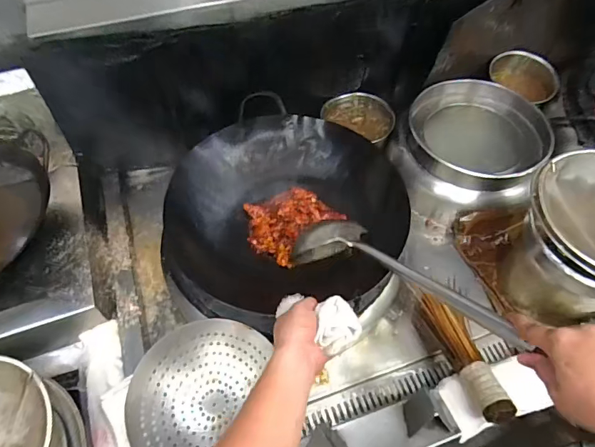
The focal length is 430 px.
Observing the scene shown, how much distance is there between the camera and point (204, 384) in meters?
0.724

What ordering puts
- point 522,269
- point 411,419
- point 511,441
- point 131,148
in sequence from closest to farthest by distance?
point 411,419
point 522,269
point 131,148
point 511,441

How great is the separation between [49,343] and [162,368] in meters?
0.226

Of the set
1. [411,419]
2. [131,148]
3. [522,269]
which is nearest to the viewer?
[411,419]

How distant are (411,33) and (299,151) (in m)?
0.341

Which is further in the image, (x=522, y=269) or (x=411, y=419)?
(x=522, y=269)

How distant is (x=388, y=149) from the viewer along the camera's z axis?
0.975 metres

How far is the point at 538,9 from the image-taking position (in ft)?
3.099

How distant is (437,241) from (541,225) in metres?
0.277

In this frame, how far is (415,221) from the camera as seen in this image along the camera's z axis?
37.27 inches

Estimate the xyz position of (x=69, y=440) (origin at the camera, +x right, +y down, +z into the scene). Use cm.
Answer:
(-34.2, 32.5, 64.9)

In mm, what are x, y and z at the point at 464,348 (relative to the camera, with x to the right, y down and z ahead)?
(273, 203, 705)

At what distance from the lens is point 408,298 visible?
33.88 inches

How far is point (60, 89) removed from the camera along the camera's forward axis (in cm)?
72.1

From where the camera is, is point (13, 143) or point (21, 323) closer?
point (21, 323)

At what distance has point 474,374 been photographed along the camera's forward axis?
26.68 inches

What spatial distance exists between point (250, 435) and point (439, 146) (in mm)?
831

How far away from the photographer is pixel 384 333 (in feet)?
2.734

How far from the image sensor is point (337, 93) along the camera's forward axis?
992 mm

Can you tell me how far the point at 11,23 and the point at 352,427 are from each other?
2.967ft

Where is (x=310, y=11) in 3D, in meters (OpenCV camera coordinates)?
(0.024, -0.389, 0.794)

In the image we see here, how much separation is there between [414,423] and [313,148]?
52.2cm
